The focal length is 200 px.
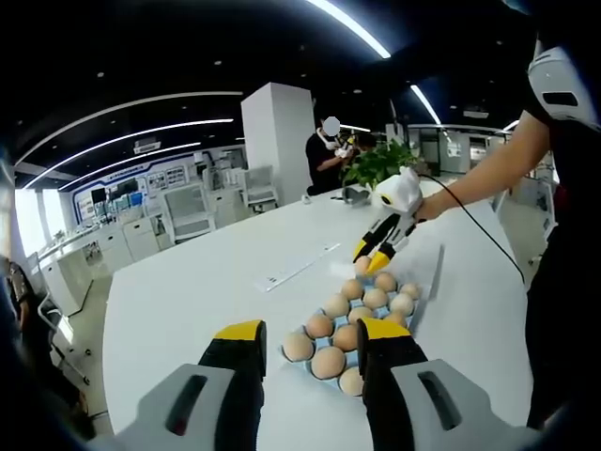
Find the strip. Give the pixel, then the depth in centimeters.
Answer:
[296, 268], 50.8 centimeters

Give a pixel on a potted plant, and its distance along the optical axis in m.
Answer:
(380, 164), 0.808 m

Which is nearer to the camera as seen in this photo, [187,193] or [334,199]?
[334,199]

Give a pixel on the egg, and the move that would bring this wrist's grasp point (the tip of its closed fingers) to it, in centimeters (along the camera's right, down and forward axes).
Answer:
(362,266), offset (10.4, 2.0, 23.3)

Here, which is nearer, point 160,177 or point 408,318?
point 408,318

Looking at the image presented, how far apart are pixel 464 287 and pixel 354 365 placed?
30.8cm

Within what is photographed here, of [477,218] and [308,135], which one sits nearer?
[477,218]

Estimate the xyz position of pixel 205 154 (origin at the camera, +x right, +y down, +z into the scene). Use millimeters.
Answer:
(-3813, -2748, 6331)

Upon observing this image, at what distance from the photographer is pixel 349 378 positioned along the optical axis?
173 millimetres

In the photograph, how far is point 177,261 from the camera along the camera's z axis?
0.611 meters

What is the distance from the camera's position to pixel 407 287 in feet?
0.983

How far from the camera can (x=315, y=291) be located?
1.329 ft

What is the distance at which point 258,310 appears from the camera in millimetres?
363

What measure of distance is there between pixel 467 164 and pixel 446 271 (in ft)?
20.490

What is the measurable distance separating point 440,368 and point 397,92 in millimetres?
5175

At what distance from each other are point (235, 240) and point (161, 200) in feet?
4.253

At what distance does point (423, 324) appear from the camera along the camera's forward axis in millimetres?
265

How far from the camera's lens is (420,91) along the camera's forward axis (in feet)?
9.112

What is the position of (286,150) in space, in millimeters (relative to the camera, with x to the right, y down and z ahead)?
(-361, -1344, 3251)

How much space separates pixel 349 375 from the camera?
0.177 m
